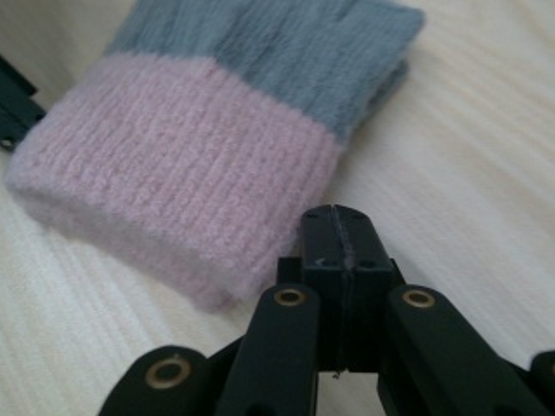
Operator: Roughly how far is the spot at pixel <469, 234> from the spot at pixel <33, 26> in the actual scene?
Robot: About 0.202 m
Operator: nearer the camera? the spot at pixel <337, 233> or the spot at pixel <469, 234>
Robot: The spot at pixel <337, 233>
Operator: distance camera the spot at pixel <80, 163>
Robot: About 0.105 m
Operator: Would you say the spot at pixel <476, 236> or the spot at pixel <33, 26> is farther from the camera?
Robot: The spot at pixel <33, 26>
Operator: how about the spot at pixel <207, 295>, is it farther than 0.2 m from the camera
Reply YES or NO.
Robot: NO
Operator: Estimate, in the real 3D scene, the distance from the spot at pixel <80, 163> to the spot at pixel <207, 295>.
Robot: About 0.053 m
Operator: How long would a straight line from the spot at pixel <509, 288> to the spot at pixel <476, 236> be?
Robot: About 0.019 m
Operator: What's the distance from my viewpoint to the spot at pixel <509, 288>?
Robot: About 0.117 m
